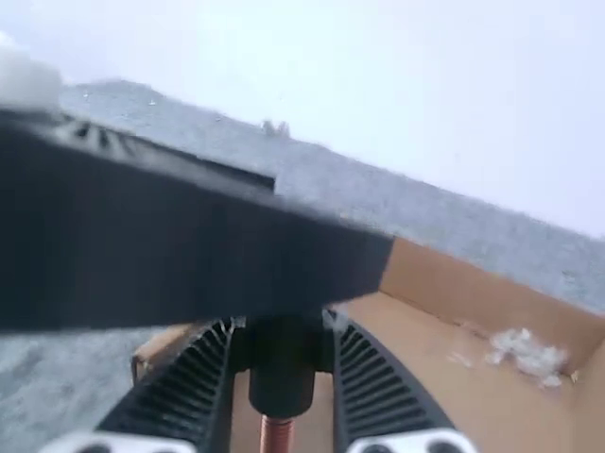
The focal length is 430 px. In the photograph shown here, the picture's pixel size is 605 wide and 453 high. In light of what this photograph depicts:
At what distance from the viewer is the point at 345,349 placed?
0.10 metres

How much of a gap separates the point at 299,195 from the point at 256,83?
0.18 m

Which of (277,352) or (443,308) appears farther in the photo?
(443,308)

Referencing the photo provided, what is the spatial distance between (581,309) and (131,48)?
55.9cm

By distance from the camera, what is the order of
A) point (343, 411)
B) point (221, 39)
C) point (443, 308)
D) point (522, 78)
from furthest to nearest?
1. point (221, 39)
2. point (522, 78)
3. point (443, 308)
4. point (343, 411)

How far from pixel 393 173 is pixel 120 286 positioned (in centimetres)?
38.4

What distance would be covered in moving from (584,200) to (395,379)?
336 mm

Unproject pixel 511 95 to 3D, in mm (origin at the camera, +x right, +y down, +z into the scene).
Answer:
(173, -104, 349)

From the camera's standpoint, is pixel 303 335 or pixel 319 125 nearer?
pixel 303 335

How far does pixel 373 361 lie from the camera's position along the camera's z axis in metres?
0.10

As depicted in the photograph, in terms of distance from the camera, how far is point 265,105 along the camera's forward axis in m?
0.48

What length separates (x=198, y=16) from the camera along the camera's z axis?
1.570ft

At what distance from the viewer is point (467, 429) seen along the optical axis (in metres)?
0.18

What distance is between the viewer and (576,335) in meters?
0.21

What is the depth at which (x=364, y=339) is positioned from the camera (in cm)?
10.4

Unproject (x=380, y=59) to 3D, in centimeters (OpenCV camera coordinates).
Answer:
(7.5, -15.0, 39.4)

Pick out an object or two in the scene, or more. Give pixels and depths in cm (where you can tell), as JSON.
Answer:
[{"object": "blurred dark bar", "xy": [180, 255]}, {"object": "black cylindrical sleeve", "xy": [281, 370], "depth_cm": 11.4}, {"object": "brown cardboard box", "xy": [454, 276], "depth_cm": 22.8}]

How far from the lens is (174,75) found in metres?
0.53
